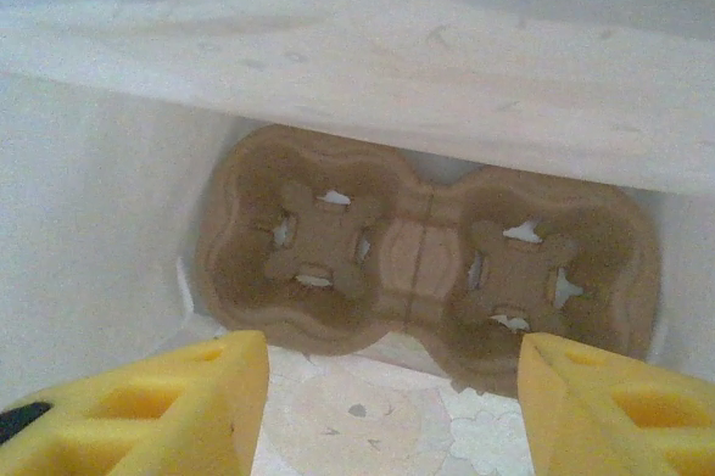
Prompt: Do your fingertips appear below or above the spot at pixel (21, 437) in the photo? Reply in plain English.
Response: The fingertips appear above the spot at pixel (21, 437) in the photo.

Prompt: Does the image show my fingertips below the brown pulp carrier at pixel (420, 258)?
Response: Yes.

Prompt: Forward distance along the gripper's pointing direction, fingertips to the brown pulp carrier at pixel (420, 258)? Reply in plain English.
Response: Projected onto the approach axis, the distance from the fingertips to the brown pulp carrier at pixel (420, 258) comes to 11.8 cm.

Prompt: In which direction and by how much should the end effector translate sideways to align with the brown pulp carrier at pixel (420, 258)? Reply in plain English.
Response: Compared with the fingertips, the brown pulp carrier at pixel (420, 258) sits off to the side by 1.3 cm right.

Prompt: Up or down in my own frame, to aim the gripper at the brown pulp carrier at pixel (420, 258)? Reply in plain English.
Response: In the gripper frame, the vertical direction toward the brown pulp carrier at pixel (420, 258) is down.

